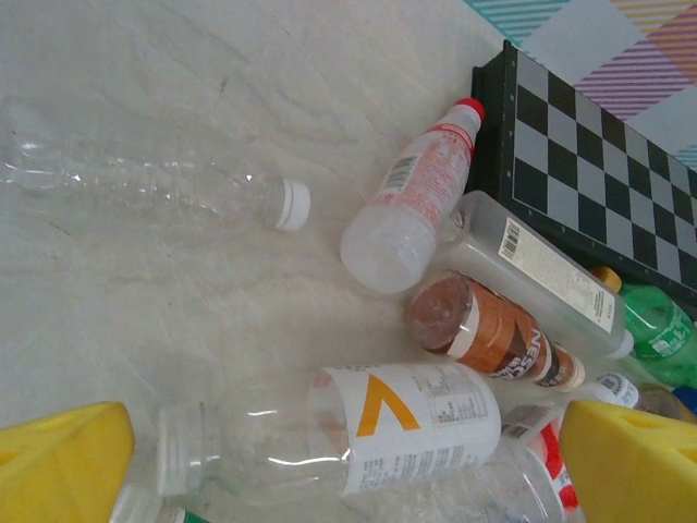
Would a person carrying the bottle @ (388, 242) over to the checkerboard @ (572, 169) have to move it toward the right or the left side of the photo? Return JSON.
Answer: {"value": "right"}
Which is true of the checkerboard @ (572, 169) compared with the bottle: it is farther from the camera, or it is closer to the camera? Return JSON.
Answer: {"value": "farther"}
Estimate the width of the bottle: is it below 110 mm? Return JSON.
Answer: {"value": true}
